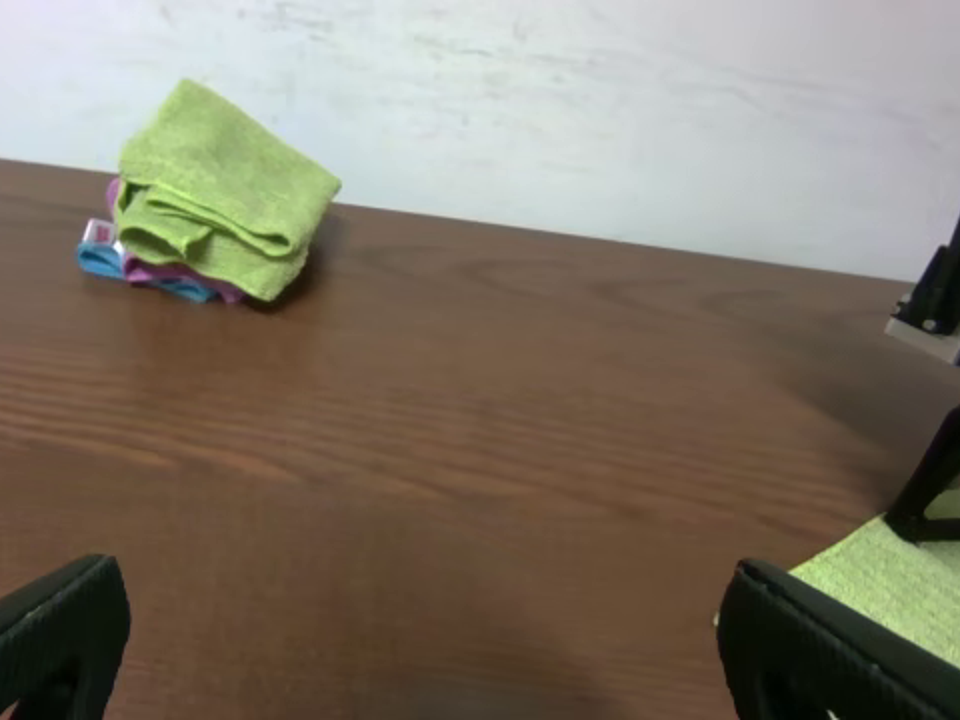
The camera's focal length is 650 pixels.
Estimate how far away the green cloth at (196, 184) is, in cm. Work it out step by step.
Physical span ≈ 12.9 cm
Opposite edges: (124, 148), (308, 240)
Apparent span = √((308 - 124)² + (240 - 148)²) = 206 px
Distance = focal length · physical span / apparent span = 650 · 12.9 / 206 = 40.7 cm
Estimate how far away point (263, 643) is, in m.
0.25
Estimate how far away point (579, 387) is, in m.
0.42
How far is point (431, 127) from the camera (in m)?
0.58
